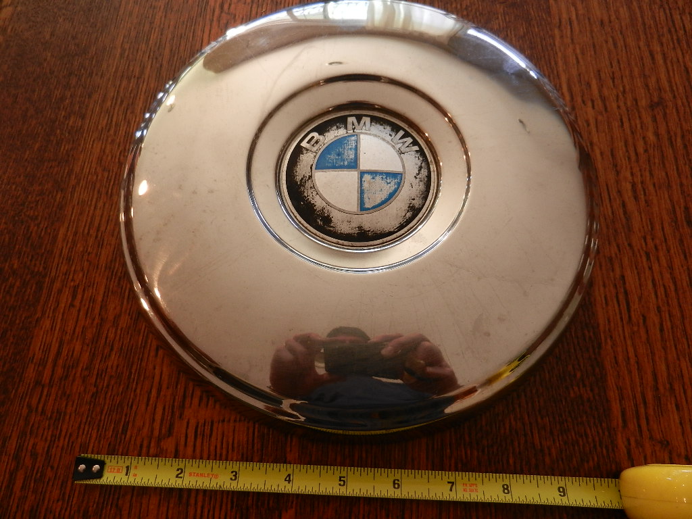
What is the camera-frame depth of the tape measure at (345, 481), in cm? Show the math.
Opposite edges: (75, 467), (621, 495)
True size across the line of sight: about 25.6 cm
Size in the image = sqrt((621 - 75)^2 + (495 - 467)^2) = 547 px
Focal length: about 500 px
Depth = focal length * true size / size in the image = 500 * 25.6 / 547 = 23.4 cm
